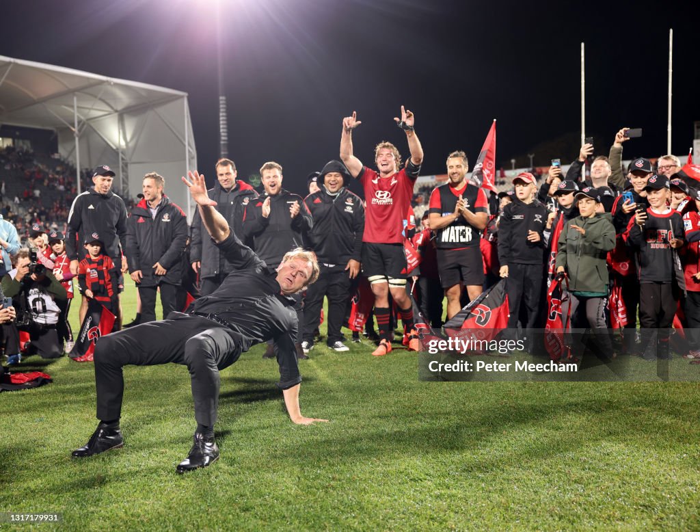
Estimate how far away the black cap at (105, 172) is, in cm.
675.8
